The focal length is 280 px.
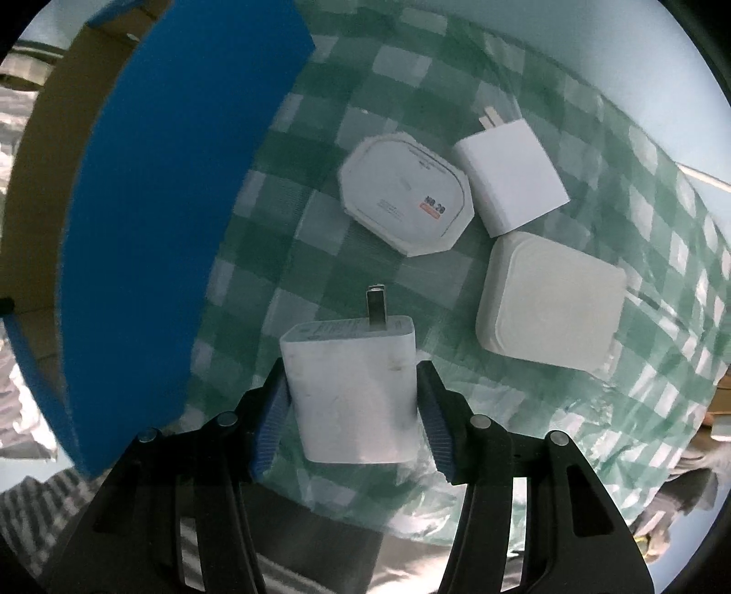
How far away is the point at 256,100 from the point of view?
129mm

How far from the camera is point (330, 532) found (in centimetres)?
18.3

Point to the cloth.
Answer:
(640,182)

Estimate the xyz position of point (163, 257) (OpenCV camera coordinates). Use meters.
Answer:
(-0.102, -0.020, 0.123)

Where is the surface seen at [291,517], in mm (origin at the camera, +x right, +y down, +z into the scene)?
(-57, 195, 187)

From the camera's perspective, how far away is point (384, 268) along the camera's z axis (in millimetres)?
158

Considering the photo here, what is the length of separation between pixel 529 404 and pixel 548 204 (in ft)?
0.410

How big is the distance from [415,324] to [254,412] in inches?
4.09

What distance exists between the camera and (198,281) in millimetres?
163

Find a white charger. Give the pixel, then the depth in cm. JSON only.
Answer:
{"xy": [352, 389], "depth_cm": 10.3}

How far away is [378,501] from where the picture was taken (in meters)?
0.174

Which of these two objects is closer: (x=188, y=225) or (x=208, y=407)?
(x=188, y=225)

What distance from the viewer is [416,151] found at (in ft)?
0.420

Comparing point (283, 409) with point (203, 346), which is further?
point (203, 346)

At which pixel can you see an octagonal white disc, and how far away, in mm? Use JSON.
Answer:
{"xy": [407, 201], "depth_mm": 132}

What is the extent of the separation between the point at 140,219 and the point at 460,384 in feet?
0.634

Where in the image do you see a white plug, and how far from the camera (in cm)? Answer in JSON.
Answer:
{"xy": [510, 182], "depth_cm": 11.6}

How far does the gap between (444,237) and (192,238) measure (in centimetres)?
13.8

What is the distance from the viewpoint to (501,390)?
154 millimetres

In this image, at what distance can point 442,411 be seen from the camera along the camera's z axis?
82 millimetres

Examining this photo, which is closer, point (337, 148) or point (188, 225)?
point (188, 225)
